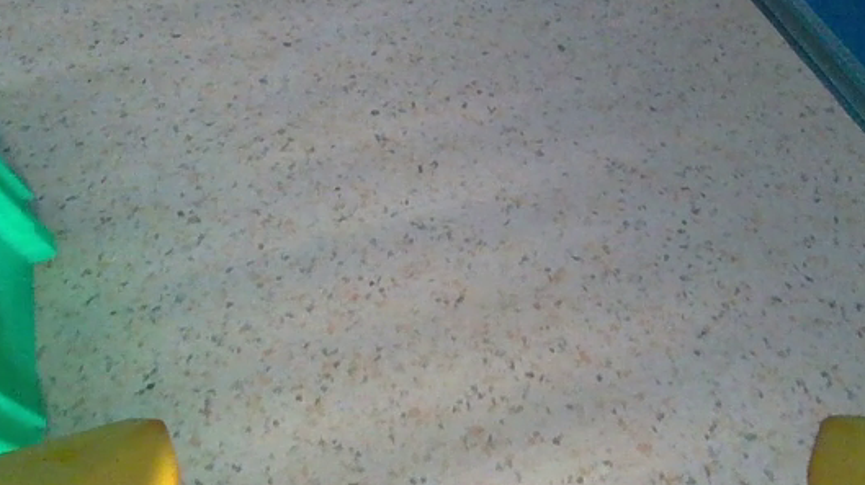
What's the camera's distance to the green bin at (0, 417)?
1: 0.169 metres
2: 0.237 metres
-> 1
Do you need to move left to be aligned with the green bin?
1: Yes
2: No
-> 1
